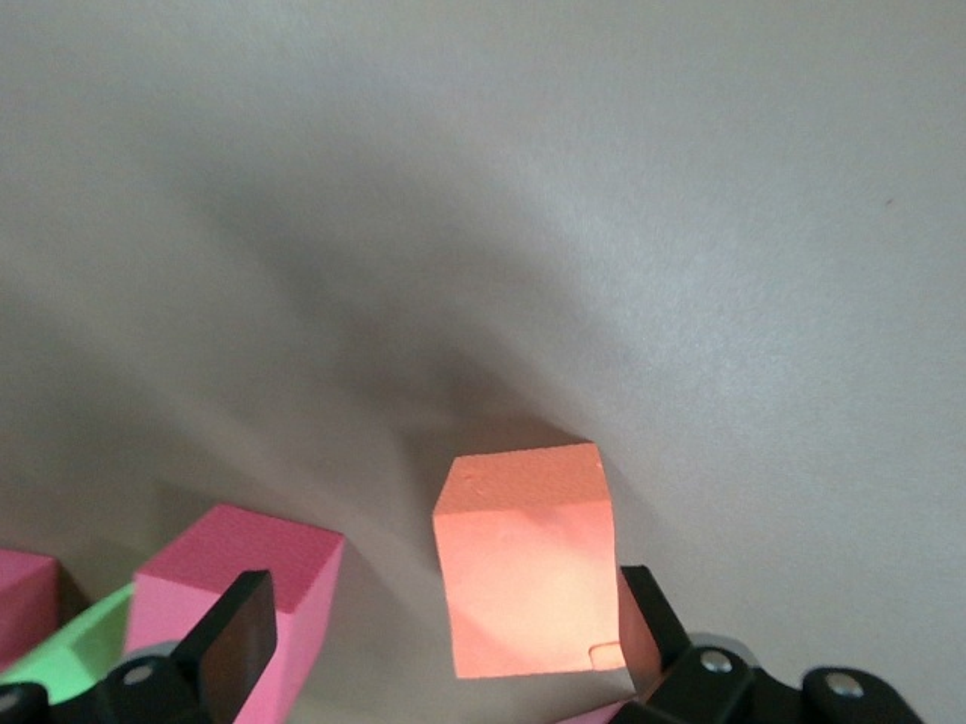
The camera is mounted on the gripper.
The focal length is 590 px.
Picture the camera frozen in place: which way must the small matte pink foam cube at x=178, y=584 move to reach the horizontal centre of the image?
right
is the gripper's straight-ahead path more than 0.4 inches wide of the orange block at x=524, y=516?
Yes.
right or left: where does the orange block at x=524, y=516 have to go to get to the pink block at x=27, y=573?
left
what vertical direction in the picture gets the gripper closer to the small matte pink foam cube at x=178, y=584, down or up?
down
